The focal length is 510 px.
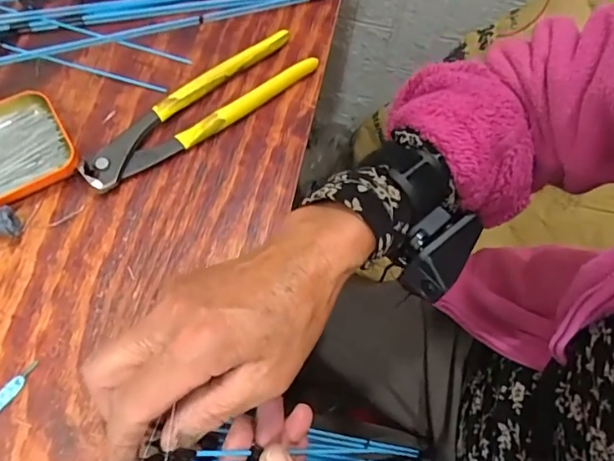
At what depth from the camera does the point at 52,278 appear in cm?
35.2

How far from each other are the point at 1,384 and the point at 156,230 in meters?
0.136

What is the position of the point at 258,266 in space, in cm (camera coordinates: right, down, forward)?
(-2.6, 1.9, 27.6)

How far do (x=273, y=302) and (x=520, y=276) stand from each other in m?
0.326

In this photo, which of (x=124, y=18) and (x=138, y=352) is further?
(x=124, y=18)

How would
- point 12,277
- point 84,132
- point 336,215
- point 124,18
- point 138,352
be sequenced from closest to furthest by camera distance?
1. point 138,352
2. point 336,215
3. point 12,277
4. point 84,132
5. point 124,18

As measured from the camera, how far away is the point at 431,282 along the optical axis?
30.7cm

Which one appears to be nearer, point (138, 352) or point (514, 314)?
point (138, 352)

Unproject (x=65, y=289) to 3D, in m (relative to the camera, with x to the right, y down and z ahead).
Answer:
(-0.163, 0.040, 0.349)

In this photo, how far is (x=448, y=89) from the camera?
0.330 metres

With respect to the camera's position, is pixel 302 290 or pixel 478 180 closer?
pixel 302 290

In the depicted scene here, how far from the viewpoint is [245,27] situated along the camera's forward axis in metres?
0.453

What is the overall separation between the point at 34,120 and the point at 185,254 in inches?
6.31

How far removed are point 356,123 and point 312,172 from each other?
0.163 m

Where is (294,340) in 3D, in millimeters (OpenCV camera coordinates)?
(-6, 56, 262)

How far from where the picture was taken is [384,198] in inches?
11.43

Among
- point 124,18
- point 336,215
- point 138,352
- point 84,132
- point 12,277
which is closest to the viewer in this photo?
point 138,352

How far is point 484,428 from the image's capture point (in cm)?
42.5

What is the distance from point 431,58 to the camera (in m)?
1.018

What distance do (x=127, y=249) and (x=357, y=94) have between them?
0.890 metres

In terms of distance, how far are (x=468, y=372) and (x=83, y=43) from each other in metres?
0.462

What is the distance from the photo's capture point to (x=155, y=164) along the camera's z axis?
390 millimetres

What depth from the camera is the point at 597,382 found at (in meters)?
0.292
